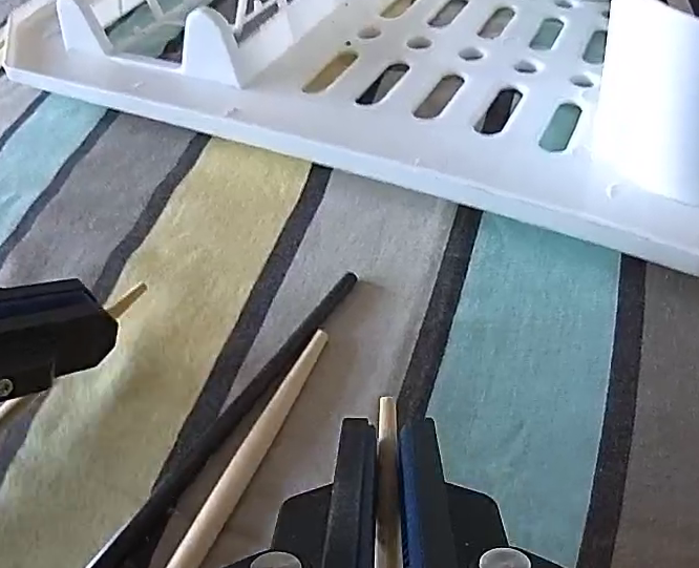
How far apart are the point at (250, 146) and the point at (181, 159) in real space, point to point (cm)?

2.7

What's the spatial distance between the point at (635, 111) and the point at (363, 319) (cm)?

10.1

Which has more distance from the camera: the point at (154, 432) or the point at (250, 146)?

point at (250, 146)

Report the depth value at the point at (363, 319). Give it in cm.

17.8

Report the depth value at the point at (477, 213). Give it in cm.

19.7

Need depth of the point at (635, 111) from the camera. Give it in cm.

17.3

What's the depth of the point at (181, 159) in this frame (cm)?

23.1

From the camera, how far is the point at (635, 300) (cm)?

17.1

